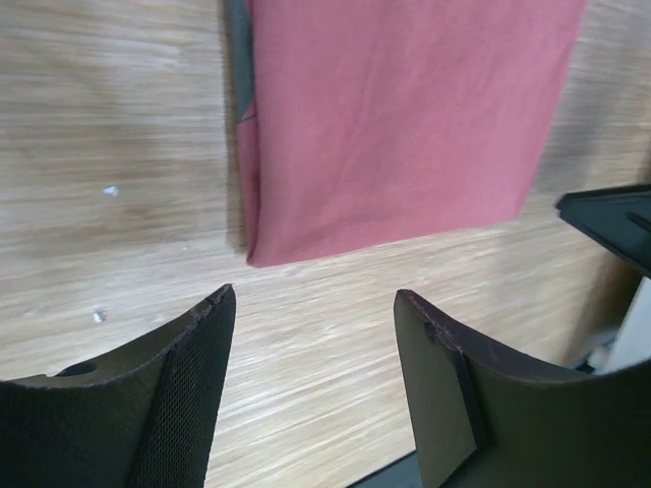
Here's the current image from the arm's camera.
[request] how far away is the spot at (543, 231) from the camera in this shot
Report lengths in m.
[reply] It's about 0.337 m away.
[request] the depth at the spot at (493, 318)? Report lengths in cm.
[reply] I'd say 35.1 cm.
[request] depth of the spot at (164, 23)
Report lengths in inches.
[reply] That's 5.4 in.
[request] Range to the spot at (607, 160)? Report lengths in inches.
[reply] The depth is 13.7 in.
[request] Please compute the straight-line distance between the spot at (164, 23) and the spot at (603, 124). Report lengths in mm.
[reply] I'd say 338 mm.
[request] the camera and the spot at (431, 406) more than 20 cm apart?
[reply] No.
